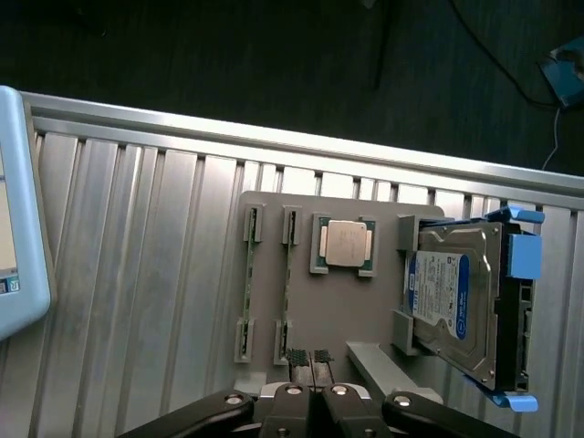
Prompt: Is the processor or the point at column 476, row 286 the nearer one? If it isn't there, say "none".
Response: The point at column 476, row 286.

Prompt: Tell me the distance from the viewpoint to the point at column 191, row 198.
Response: 14.1 in.

Prompt: Report the point-to-point distance between the grey holder located at column 360, row 301 and the point at column 168, row 234. If it isn't there, say "none".
Response: 7.9 in.

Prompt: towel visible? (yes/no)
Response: No.

Prompt: What is the direct line distance between the point at column 440, row 99 and the point at column 374, row 46?
Response: 11.8 in.

Prompt: Distance from camera to the ram located at column 287, row 283: does it exceed 20 in? (yes/no)
If it isn't there, say "none".
Response: No.

